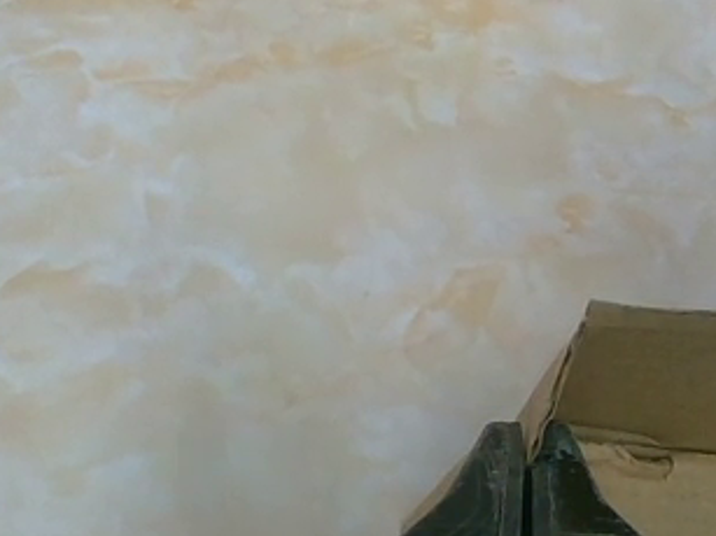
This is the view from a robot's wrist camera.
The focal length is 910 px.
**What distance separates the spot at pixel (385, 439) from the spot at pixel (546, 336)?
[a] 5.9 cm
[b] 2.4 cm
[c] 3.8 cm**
[a] 5.9 cm

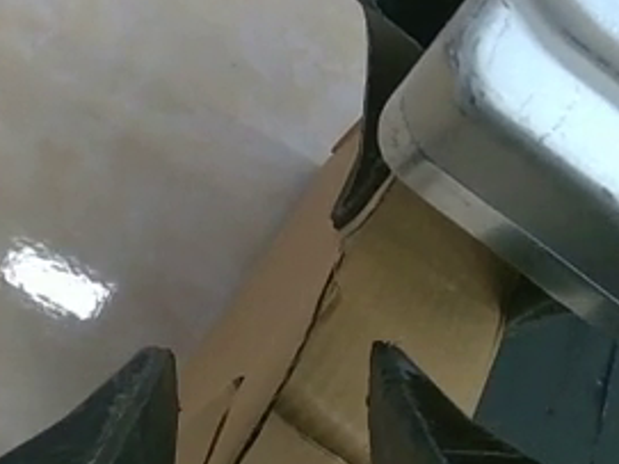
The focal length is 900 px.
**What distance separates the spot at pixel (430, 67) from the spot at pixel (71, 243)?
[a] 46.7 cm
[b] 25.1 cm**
[b] 25.1 cm

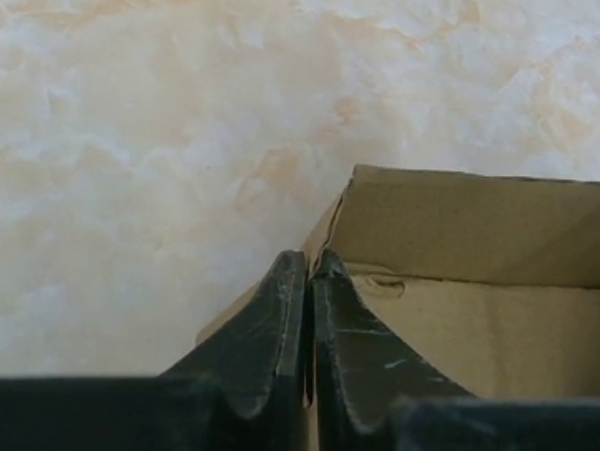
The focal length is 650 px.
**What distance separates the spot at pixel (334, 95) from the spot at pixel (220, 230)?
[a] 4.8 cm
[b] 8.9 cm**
[b] 8.9 cm

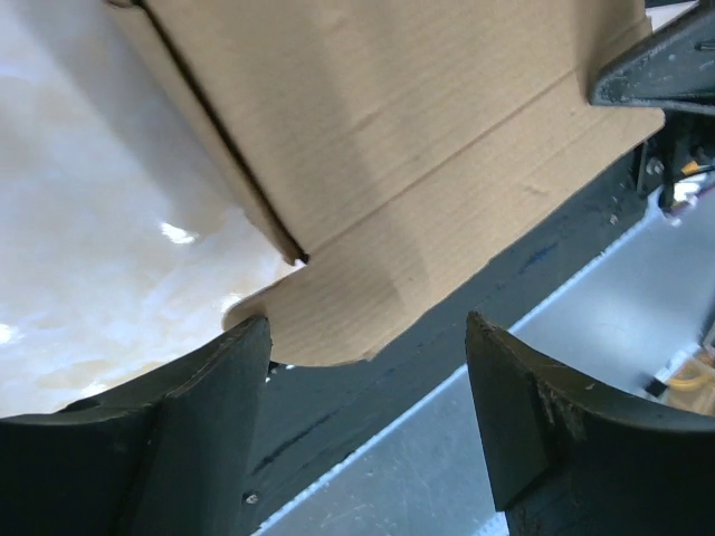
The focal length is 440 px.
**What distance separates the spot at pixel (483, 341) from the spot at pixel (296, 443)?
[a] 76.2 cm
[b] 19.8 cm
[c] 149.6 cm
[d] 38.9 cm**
[b] 19.8 cm

